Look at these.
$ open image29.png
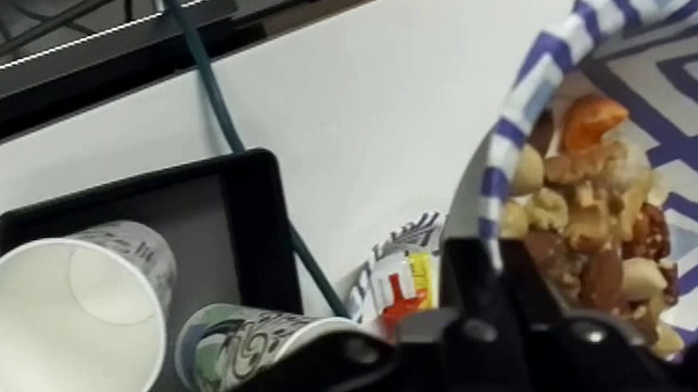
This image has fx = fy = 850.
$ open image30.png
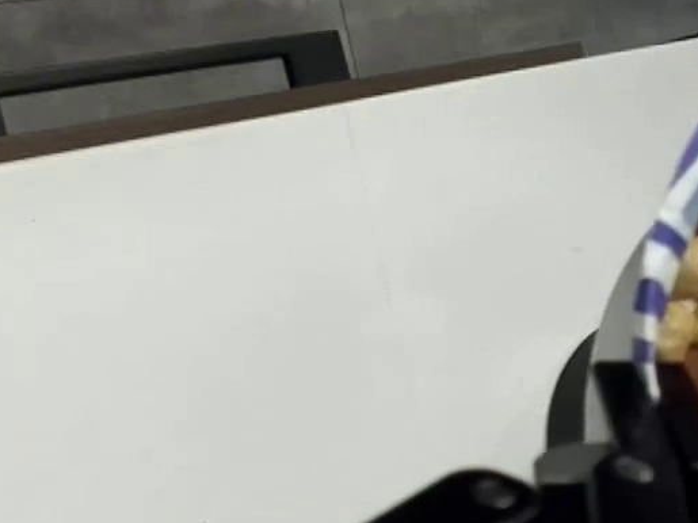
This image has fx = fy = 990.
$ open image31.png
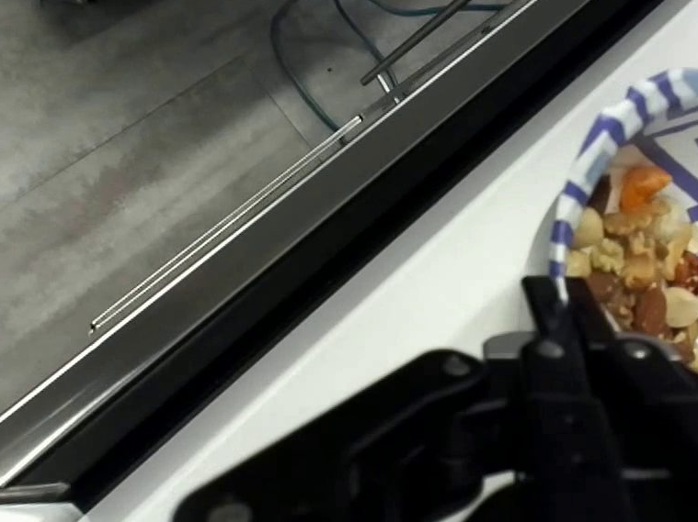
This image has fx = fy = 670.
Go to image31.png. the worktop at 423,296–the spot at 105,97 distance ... 92 centimeters.
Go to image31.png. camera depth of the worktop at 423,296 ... 23 centimeters.
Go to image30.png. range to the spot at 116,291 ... 38 centimeters.
